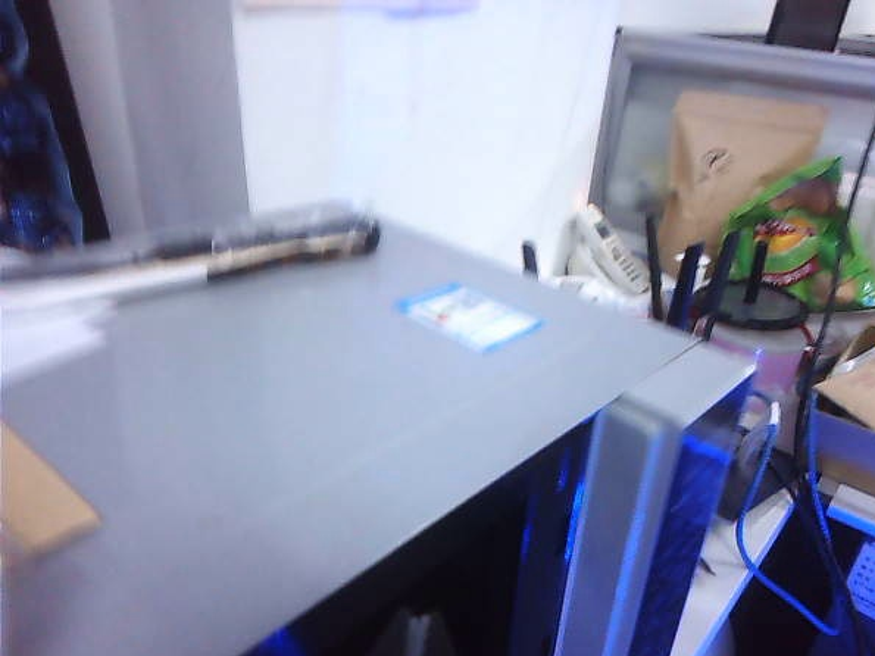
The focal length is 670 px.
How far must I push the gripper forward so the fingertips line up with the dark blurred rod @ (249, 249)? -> 27.6 centimeters.
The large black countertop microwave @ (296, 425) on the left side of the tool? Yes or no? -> Yes.
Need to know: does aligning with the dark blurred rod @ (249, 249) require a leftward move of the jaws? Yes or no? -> Yes.
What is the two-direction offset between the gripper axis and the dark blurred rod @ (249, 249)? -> Left by 11.9 centimeters, down by 4.5 centimeters.
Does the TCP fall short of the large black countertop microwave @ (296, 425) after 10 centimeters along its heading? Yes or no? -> Yes.
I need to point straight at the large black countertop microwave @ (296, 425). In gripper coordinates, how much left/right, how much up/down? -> Left by 6.0 centimeters, down by 6.0 centimeters.
